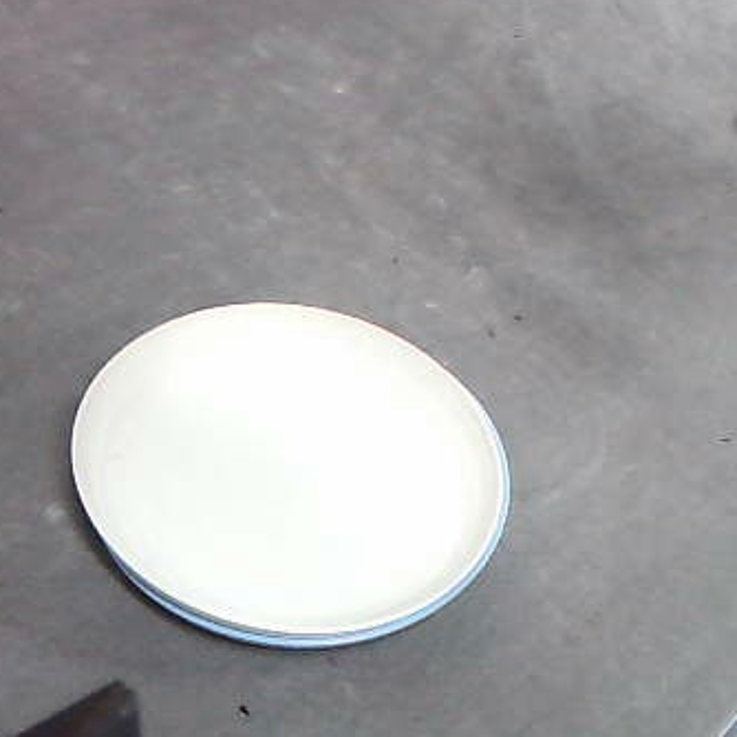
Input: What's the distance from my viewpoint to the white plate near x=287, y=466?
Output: Around 20.0 inches.
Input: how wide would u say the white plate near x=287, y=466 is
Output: 8.3 inches or so.
